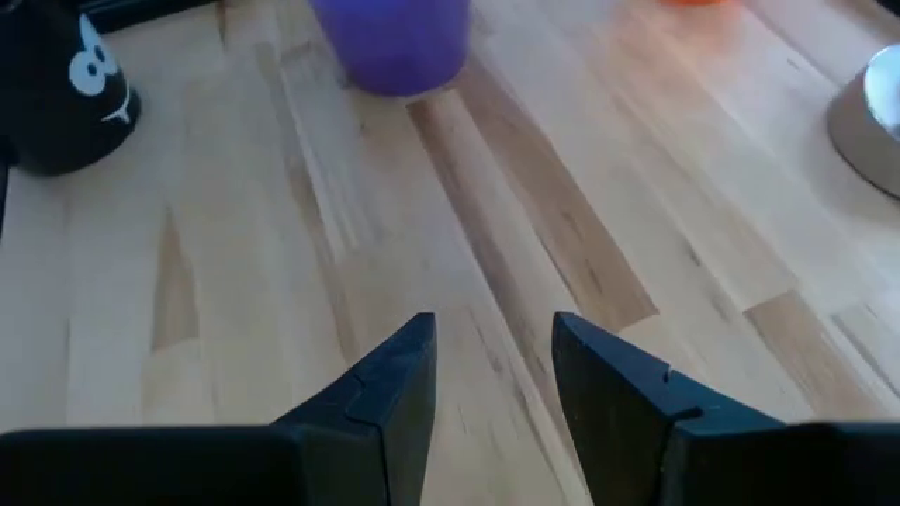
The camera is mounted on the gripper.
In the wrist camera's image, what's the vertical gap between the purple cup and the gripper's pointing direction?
The up/down offset of the purple cup from the tool axis, in the end effector's frame, is 0.084 m up.
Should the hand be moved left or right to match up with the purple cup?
Measured against the claw, the purple cup lies left.
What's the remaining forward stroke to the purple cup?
Along where the gripper points, the separation between its tips and the purple cup is 0.262 m.
